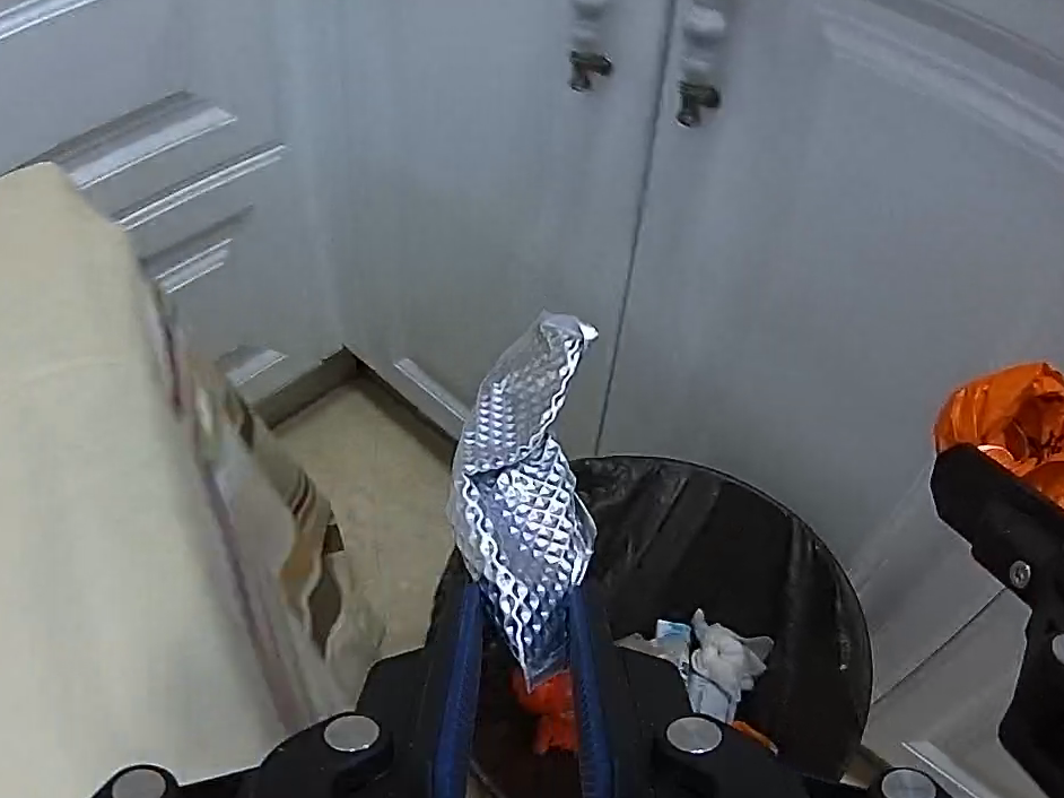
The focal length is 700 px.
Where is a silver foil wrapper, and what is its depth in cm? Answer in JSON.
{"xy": [523, 523], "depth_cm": 12.9}
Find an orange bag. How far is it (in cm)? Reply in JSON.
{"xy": [1019, 417], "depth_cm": 13.0}
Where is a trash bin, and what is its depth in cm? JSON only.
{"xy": [686, 539], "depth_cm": 47.5}
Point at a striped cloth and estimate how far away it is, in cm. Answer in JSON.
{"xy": [103, 570], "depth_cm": 14.6}
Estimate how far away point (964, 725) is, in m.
0.463
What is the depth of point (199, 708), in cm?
13.0
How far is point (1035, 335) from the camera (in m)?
0.291
